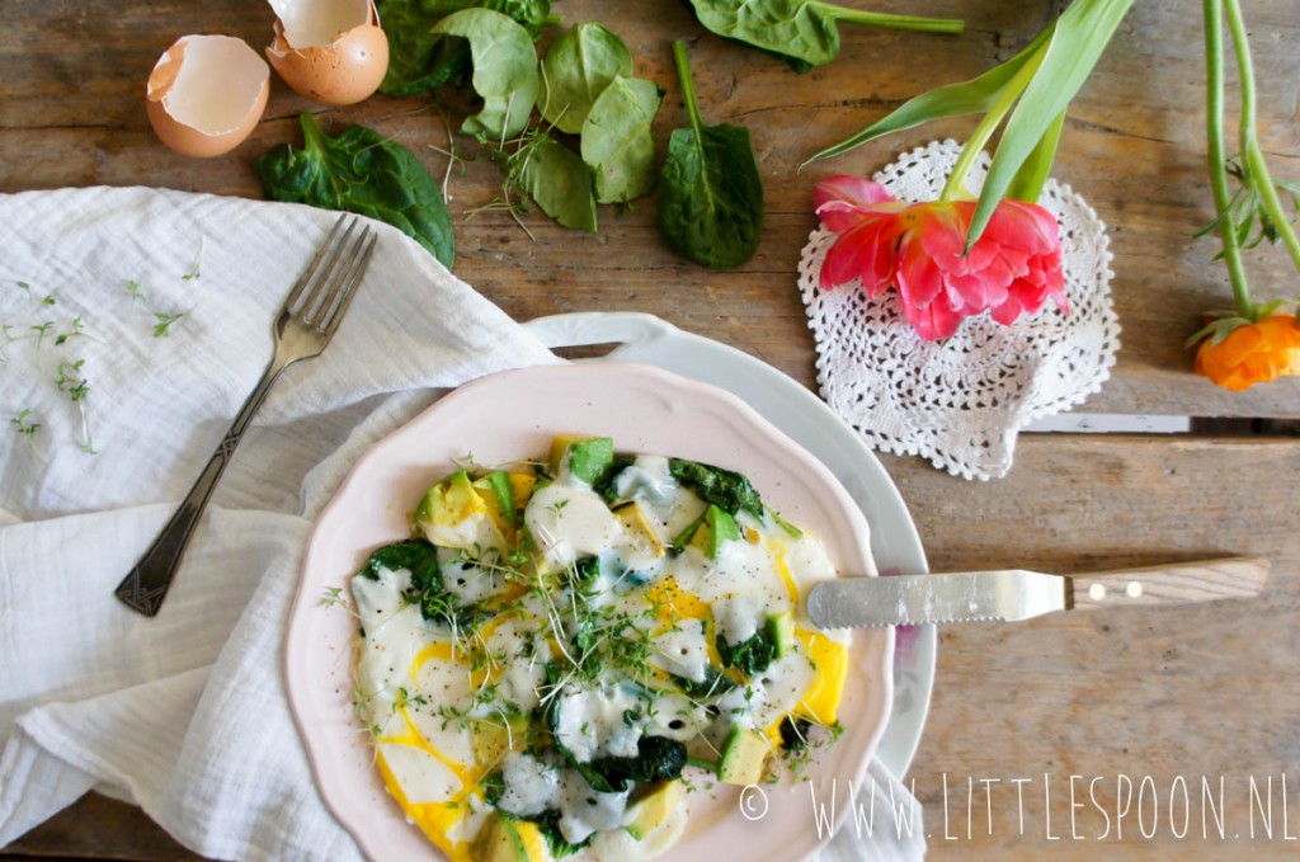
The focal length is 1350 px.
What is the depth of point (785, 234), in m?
0.653
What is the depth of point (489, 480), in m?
0.593
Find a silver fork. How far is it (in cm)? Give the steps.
Pixel: (291, 344)
Edges: (131, 606), (362, 227)
Span in pixels = √((362 − 131)² + (606 − 227)²) = 444 px
Real span ≈ 20.3 cm
Depth = focal length × real span / span in pixels = 1350 × 20.3 / 444 = 61.7 cm
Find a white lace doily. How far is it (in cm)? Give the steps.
Pixel: (983, 352)
Edges: (819, 385), (1107, 300)
Span in pixels = √((1107 − 819)² + (385 − 300)²) = 300 px
Real span ≈ 14.3 cm
Depth = focal length × real span / span in pixels = 1350 × 14.3 / 300 = 64.3 cm
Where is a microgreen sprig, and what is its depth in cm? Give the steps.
Pixel: (76, 395)
Edges: (67, 362), (92, 453)
Span in pixels = √((92 − 67)² + (453 − 362)²) = 94 px
Real span ≈ 4.3 cm
Depth = focal length × real span / span in pixels = 1350 × 4.3 / 94 = 61.8 cm
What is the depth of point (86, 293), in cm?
62.5
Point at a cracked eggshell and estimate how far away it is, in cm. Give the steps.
Pixel: (207, 94)
Edges: (161, 141), (252, 48)
Span in pixels = √((252 − 161)² + (141 − 48)²) = 130 px
Real span ≈ 6.0 cm
Depth = focal length × real span / span in pixels = 1350 × 6.0 / 130 = 62.3 cm
